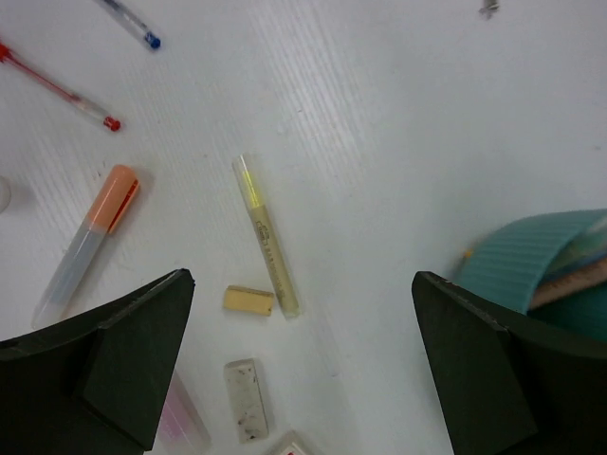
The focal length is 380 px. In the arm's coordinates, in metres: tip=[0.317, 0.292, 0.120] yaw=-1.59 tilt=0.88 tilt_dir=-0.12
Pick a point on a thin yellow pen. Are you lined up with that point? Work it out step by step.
Thin yellow pen: at (266, 237)
Where the gripper would land if lowered straight down: (283, 258)
Error right in the picture ≈ -0.011 m
Error up in the picture ≈ 0.015 m
Picture right, in the arm's axes = (cos(yaw), sin(yaw)) = (cos(-1.59), sin(-1.59)) = (-0.019, -1.000)
Picture up, in the arm's axes = (-sin(yaw), cos(yaw)) = (1.000, -0.019)
Move = error right × picture right + error up × picture up = -0.011 × (-0.019, -1.000) + 0.015 × (1.000, -0.019) = (0.015, 0.011) m
New position = tip + move = (0.317, 0.292) + (0.015, 0.011) = (0.332, 0.303) m
Distance to move = √(0.015² + 0.011²) = 0.019 m
Lined up (within 0.02 m)? 0.019 < 0.02, so yes
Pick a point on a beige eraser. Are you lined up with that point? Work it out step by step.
Beige eraser: at (248, 300)
Where the gripper would land if lowered straight down: (283, 258)
Error right in the picture ≈ -0.023 m
Error up in the picture ≈ -0.026 m
Picture right, in the arm's axes = (cos(yaw), sin(yaw)) = (cos(-1.59), sin(-1.59)) = (-0.019, -1.000)
Picture up, in the arm's axes = (-sin(yaw), cos(yaw)) = (1.000, -0.019)
Move = error right × picture right + error up × picture up = -0.023 × (-0.019, -1.000) + (-0.026) × (1.000, -0.019) = (-0.026, 0.023) m
New position = tip + move = (0.317, 0.292) + (-0.026, 0.023) = (0.291, 0.315) m
Distance to move = √((-0.026)² + 0.023²) = 0.035 m
Lined up (within 0.02 m)? 0.035 ≥ 0.02, so no
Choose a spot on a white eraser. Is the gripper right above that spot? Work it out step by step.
White eraser: at (247, 385)
Where the gripper would land if lowered straight down: (283, 258)
Error right in the picture ≈ -0.025 m
Error up in the picture ≈ -0.088 m
Picture right, in the arm's axes = (cos(yaw), sin(yaw)) = (cos(-1.59), sin(-1.59)) = (-0.019, -1.000)
Picture up, in the arm's axes = (-sin(yaw), cos(yaw)) = (1.000, -0.019)
Move = error right × picture right + error up × picture up = -0.025 × (-0.019, -1.000) + (-0.088) × (1.000, -0.019) = (-0.088, 0.027) m
New position = tip + move = (0.317, 0.292) + (-0.088, 0.027) = (0.229, 0.319) m
Distance to move = √((-0.088)² + 0.027²) = 0.092 m
Lined up (within 0.02 m)? 0.092 ≥ 0.02, so no
